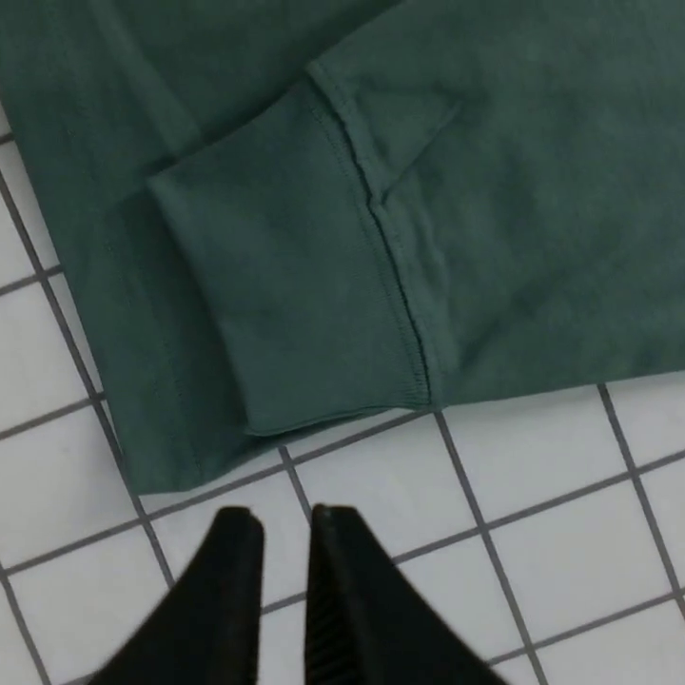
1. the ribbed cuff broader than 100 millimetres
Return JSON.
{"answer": false}
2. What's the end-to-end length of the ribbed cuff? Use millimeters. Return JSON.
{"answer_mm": 93}
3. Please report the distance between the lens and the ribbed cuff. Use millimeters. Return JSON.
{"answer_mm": 258}
